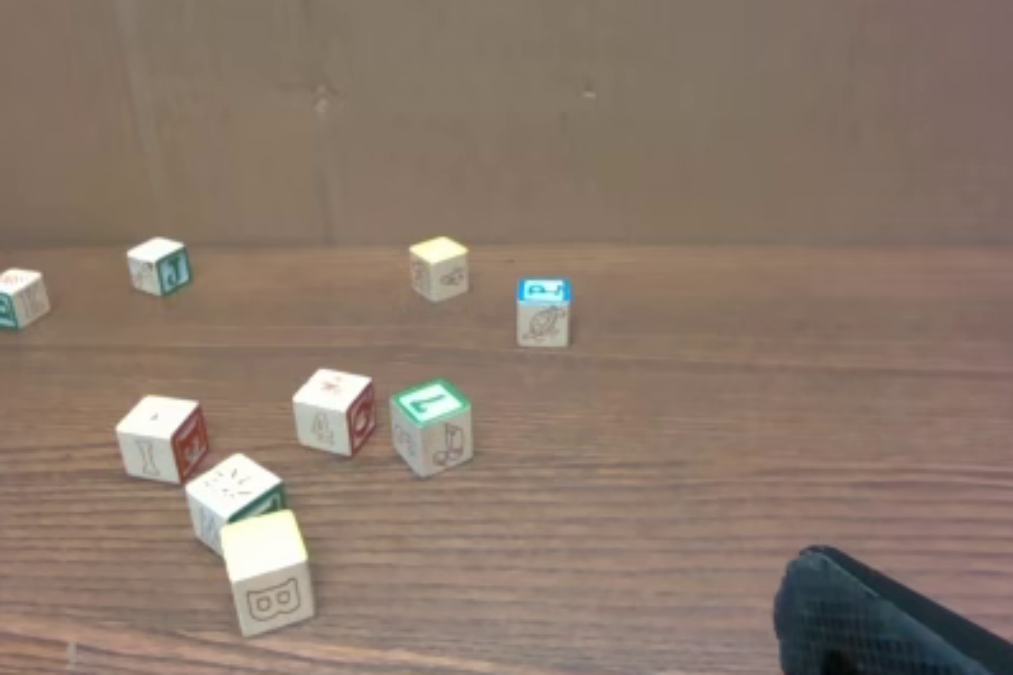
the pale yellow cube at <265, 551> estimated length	4.1 cm
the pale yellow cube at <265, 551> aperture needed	2.9 cm
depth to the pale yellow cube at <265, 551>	31.3 cm
